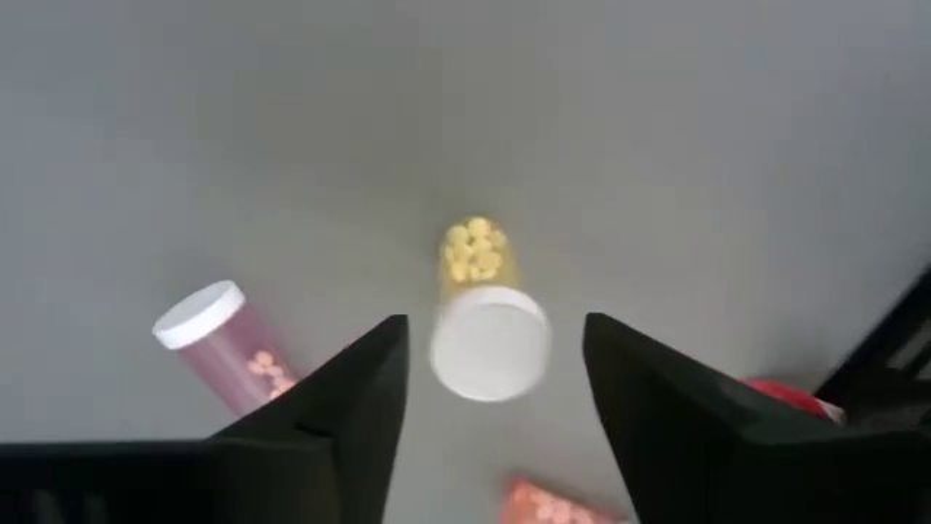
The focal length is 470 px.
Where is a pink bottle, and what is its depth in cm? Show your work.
Location: (227, 339)
Endpoints: (194, 370), (262, 326)
Size in the image = √((262 - 194)² + (370 - 326)²) = 81 px
Physical size ≈ 2.7 cm
Depth = focal length · physical size / size in the image = 470 · 2.7 / 81 = 15.7 cm
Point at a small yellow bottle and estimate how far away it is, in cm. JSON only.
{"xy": [485, 309], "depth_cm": 8.8}
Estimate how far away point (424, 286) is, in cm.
15.8
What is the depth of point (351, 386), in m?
0.071
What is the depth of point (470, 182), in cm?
14.4
